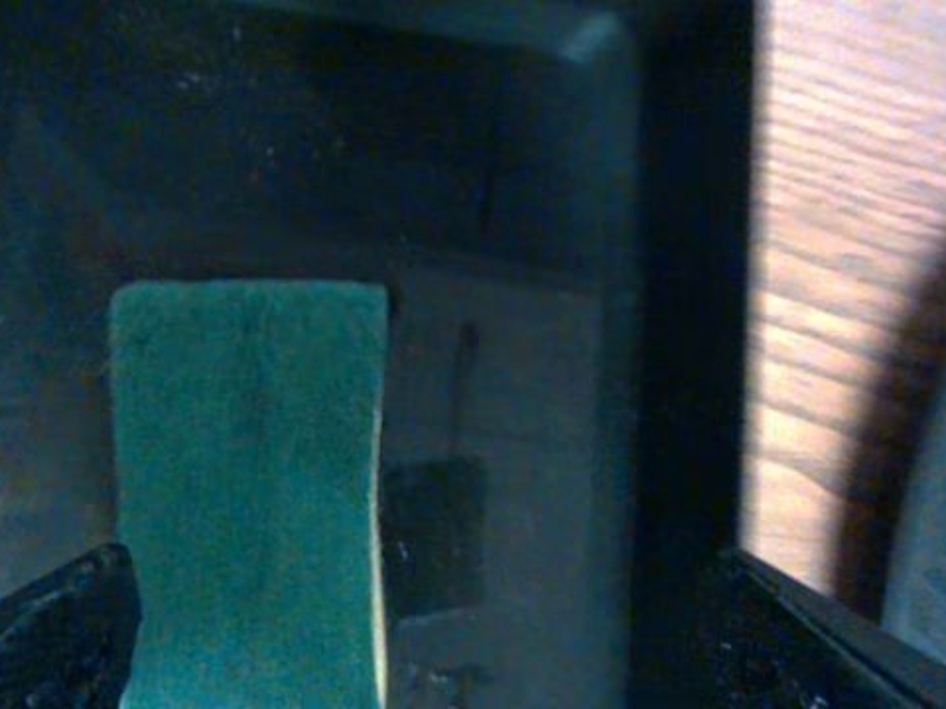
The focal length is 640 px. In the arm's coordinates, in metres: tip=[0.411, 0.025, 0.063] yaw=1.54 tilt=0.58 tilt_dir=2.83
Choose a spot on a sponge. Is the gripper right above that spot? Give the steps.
Sponge: at (249, 491)
Going straight down, the gripper lands at: (379, 533)
Gap right in the image ≈ -0.027 m
Gap up in the image ≈ 0.009 m
Image right, in the arm's axes = (cos(yaw), sin(yaw)) = (cos(1.54), sin(1.54)) = (0.031, 1.000)
Image up, in the arm's axes = (-sin(yaw), cos(yaw)) = (-1.000, 0.031)
Move = gap right × image right + gap up × image up = -0.027 × (0.031, 1.000) + 0.009 × (-1.000, 0.031) = (-0.010, -0.027) m
Target = tip + move = (0.411, 0.025) + (-0.010, -0.027) = (0.401, -0.002) m
Distance to move = √((-0.010)² + (-0.027)²) = 0.029 m
Lined up (within 0.02 m)? 0.029 ≥ 0.02, so no
